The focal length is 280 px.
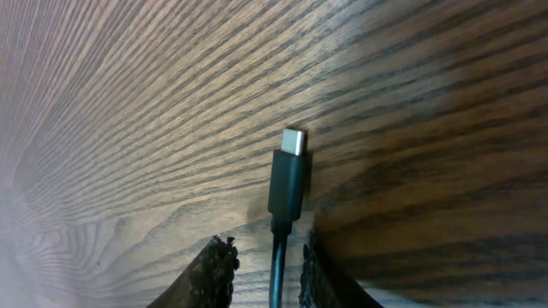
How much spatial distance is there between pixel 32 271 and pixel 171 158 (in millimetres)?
573

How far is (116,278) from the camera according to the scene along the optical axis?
0.235 meters

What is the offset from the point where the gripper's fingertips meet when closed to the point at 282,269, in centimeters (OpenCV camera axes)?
(0.4, 0.5, 0.0)

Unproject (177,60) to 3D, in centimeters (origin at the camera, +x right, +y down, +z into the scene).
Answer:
(-3.7, -3.6, 10.9)

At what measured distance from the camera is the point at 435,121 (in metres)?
0.065

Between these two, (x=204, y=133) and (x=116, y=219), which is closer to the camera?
(x=204, y=133)

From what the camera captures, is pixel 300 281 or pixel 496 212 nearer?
pixel 496 212

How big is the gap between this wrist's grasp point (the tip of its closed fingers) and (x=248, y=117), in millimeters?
48

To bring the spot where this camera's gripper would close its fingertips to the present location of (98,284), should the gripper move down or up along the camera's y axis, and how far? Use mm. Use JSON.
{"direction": "down", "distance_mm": 97}

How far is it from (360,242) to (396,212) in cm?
1.6

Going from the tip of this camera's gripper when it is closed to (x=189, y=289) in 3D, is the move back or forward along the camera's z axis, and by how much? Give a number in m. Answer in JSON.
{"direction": "back", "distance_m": 0.035}

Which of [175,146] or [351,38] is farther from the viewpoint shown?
[175,146]

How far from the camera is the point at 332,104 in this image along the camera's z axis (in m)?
0.078

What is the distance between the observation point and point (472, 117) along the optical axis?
6.0 cm

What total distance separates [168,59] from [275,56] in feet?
0.172

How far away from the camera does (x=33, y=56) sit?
0.192 m

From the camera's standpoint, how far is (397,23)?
0.063 metres

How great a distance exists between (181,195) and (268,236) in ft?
0.174

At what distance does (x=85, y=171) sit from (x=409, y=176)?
0.711 feet

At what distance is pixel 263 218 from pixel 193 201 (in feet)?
0.136

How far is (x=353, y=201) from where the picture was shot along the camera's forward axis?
8.3 centimetres

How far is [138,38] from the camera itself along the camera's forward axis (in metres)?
0.120

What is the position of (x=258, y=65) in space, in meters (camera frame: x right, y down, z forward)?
(-0.004, -0.028, 0.089)

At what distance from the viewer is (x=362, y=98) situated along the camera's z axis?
0.073 metres

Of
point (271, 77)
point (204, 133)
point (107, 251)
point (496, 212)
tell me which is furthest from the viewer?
point (107, 251)

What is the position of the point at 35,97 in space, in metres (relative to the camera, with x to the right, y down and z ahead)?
(-0.185, -0.043, 0.215)

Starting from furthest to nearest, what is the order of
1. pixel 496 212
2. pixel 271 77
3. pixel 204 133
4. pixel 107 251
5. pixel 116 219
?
pixel 107 251, pixel 116 219, pixel 204 133, pixel 271 77, pixel 496 212
